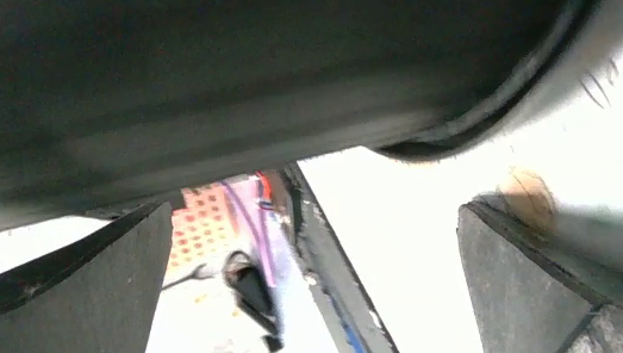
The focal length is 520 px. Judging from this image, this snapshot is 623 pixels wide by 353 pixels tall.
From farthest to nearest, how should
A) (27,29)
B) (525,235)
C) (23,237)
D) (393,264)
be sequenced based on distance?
(23,237), (393,264), (525,235), (27,29)

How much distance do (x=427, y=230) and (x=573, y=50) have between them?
100 mm

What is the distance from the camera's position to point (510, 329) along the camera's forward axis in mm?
111

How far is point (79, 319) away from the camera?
9.5cm

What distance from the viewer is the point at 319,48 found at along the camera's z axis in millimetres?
82

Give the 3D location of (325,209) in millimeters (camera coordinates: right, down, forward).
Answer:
(9, 19, 308)

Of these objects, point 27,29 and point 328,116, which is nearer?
point 27,29

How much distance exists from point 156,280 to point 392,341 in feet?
0.527

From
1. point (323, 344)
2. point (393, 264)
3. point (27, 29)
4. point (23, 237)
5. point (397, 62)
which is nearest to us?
point (27, 29)

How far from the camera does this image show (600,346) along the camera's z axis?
76 mm

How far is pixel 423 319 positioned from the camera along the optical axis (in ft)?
0.712

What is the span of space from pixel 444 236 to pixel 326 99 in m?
0.096

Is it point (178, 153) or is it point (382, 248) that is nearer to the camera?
point (178, 153)

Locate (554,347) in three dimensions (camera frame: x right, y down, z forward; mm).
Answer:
(42, 30, 90)

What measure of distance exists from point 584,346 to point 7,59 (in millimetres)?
94

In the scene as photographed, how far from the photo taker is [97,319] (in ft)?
0.335

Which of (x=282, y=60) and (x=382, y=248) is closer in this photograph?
(x=282, y=60)

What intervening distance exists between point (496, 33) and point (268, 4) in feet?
0.149

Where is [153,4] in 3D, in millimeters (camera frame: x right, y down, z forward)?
(-21, -23, 67)

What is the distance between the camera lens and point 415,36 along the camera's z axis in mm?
86

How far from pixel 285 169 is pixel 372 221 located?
0.464ft

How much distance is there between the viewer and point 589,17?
0.299ft

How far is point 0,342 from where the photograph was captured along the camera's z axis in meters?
0.072
